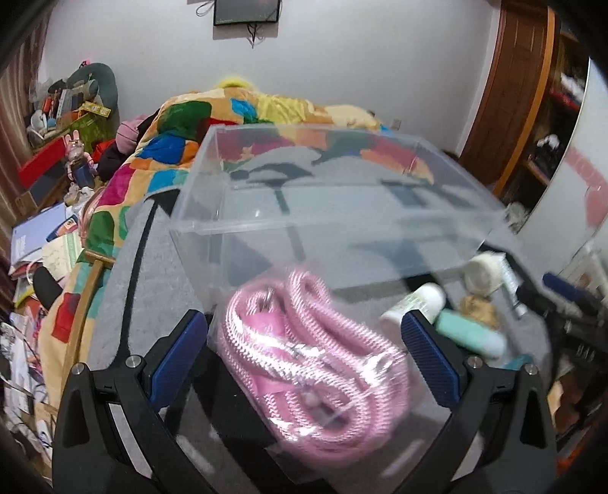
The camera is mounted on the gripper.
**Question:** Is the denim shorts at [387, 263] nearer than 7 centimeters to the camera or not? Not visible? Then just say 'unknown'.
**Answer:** unknown

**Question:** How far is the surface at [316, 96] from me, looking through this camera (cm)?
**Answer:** Maybe 144.6 centimeters.

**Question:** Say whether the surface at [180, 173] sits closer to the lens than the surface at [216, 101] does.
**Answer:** Yes.

